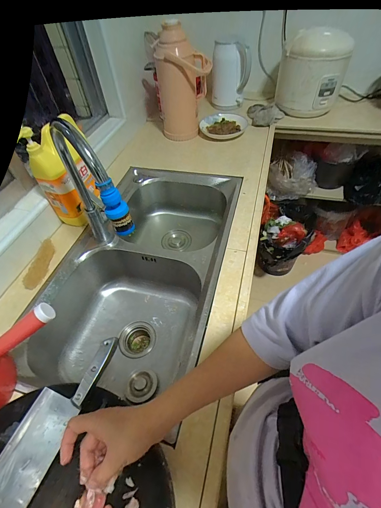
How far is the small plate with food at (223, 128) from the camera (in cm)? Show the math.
Edges: (199, 125), (247, 125)
Real span ≈ 21.5 cm
Apparent span = 247 − 199 = 48 px
Focal length ≈ 260 px
Distance from the camera = focal length × real span ÷ apparent span = 260 × 21.5 ÷ 48 = 116.5 cm
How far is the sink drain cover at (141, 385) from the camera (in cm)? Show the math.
Edges: (142, 370), (141, 403)
Real span ≈ 8.5 cm
Apparent span = √((142 − 141)² + (403 − 370)²) = 33 px
Distance from the camera = focal length × real span ÷ apparent span = 260 × 8.5 ÷ 33 = 67.0 cm
